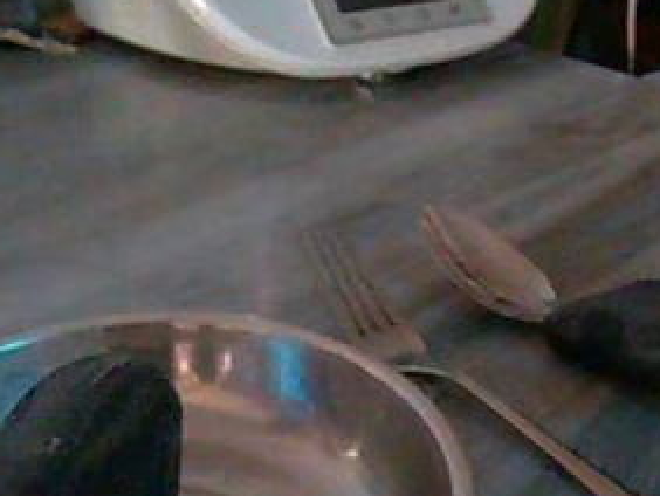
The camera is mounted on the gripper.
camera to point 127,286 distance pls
Approx. 36.7 cm

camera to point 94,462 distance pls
Approx. 7.9 cm

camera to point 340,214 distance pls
Approx. 42.4 cm

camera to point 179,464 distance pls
Approx. 10.3 cm

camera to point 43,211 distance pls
Approx. 42.9 cm

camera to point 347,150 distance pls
Approx. 49.0 cm

